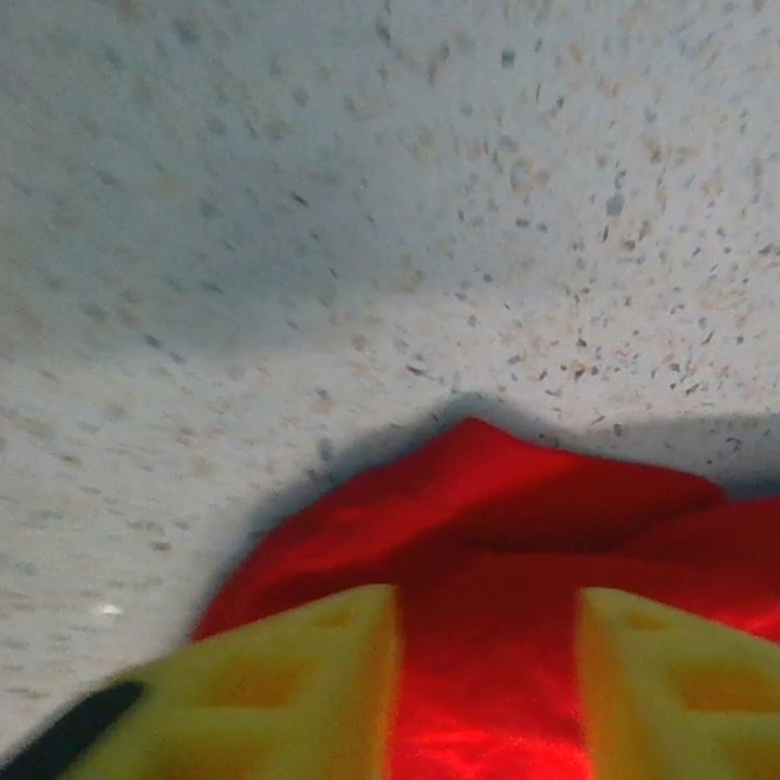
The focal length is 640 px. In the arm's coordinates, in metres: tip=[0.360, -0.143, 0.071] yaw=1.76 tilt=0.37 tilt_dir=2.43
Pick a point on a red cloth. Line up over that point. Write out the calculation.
Red cloth: pixel (608, 520)
Spot straight below the gripper: (425, 498)
Offset right in the image ≈ 0.044 m
Offset up in the image ≈ -0.011 m
Image right, in the arm's axes = (cos(yaw), sin(yaw)) = (cos(1.76), sin(1.76)) = (-0.188, 0.982)
Image up, in the arm's axes = (-sin(yaw), cos(yaw)) = (-0.982, -0.188)
Move = offset right * image right + offset up * image up = 0.044 * (-0.188, 0.982) + (-0.011) * (-0.982, -0.188) = (0.003, 0.045) m
New position = tip + move = (0.360, -0.143) + (0.003, 0.045) = (0.363, -0.098) m
Length of the move = sqrt(0.003^2 + 0.045^2) = 0.045 m
Lined up before moving (within 0.02 m)? 0.045 >= 0.02, so no
